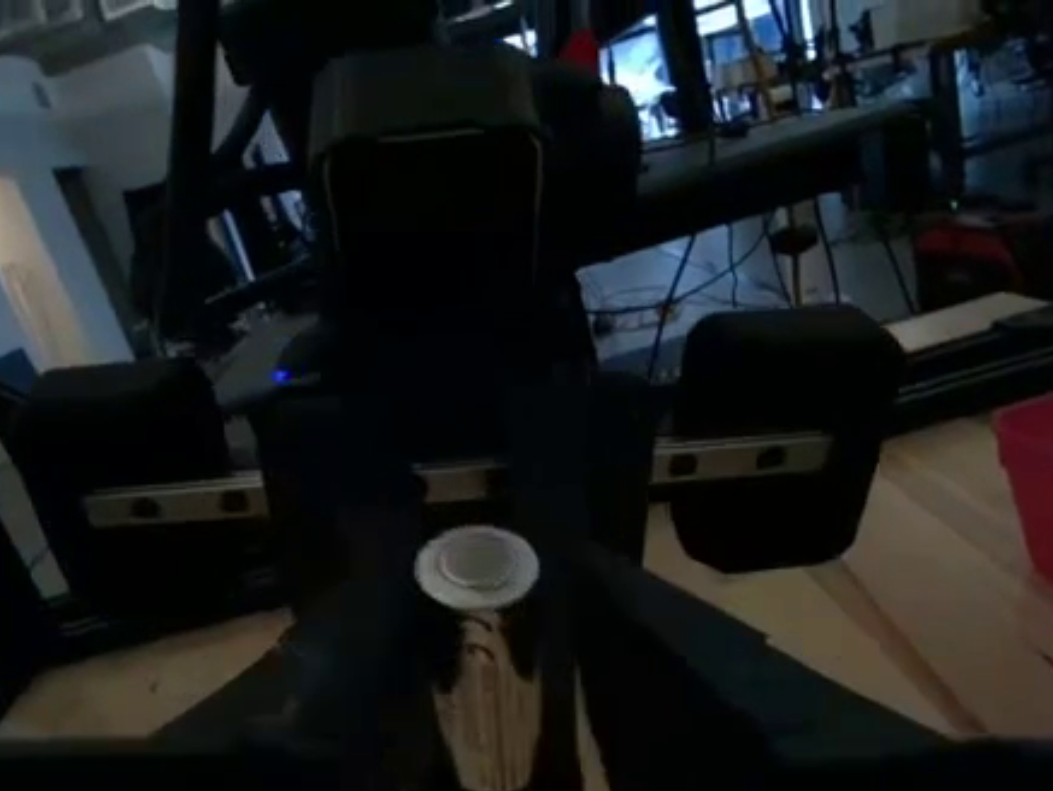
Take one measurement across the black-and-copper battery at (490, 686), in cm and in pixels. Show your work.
True size ~ 1.3 cm
Edge pixels: (434, 688), (540, 686)
Size in the image = sqrt((540 - 434)**2 + (688 - 686)**2) = 106 px
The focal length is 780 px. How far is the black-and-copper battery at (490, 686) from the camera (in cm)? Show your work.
Depth = focal length * true size / size in the image = 780 * 1.3 / 106 = 9.6 cm
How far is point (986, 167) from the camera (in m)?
3.886
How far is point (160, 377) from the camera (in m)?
0.175
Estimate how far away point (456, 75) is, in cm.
17.1
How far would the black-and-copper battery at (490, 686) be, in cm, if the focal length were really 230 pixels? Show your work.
Depth = focal length * true size / size in the image = 230 * 1.3 / 106 = 2.8 cm
